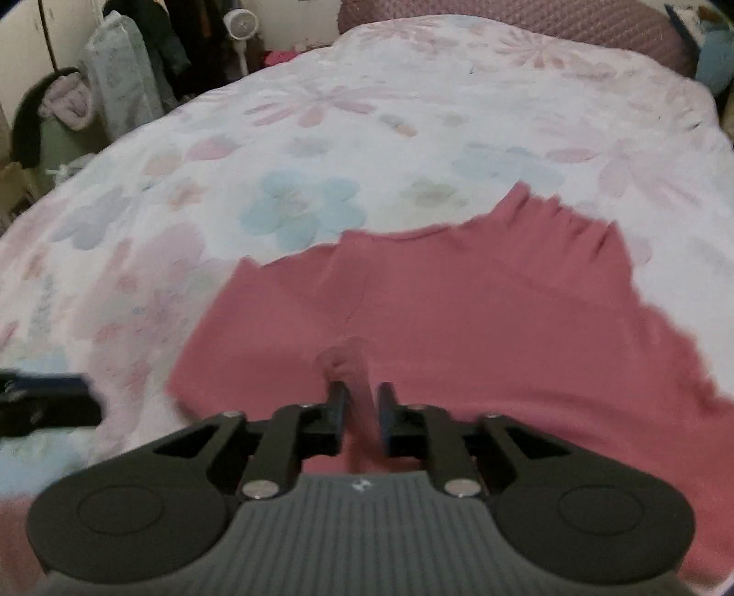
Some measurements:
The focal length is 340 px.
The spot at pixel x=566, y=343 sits 211 mm from the camera.
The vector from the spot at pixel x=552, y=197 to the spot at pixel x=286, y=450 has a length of 405 mm.
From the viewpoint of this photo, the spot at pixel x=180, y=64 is 1501 mm away.
